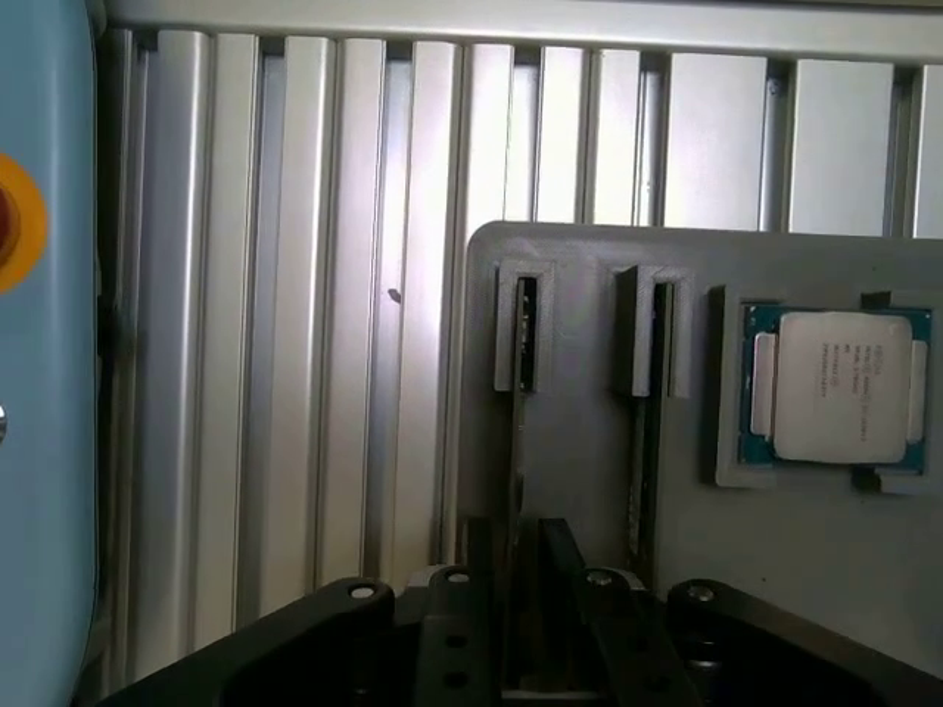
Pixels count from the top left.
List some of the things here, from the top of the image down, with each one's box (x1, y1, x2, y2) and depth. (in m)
light blue box: [0, 0, 96, 707]; 0.143 m
gray plastic tray: [458, 224, 943, 676]; 0.175 m

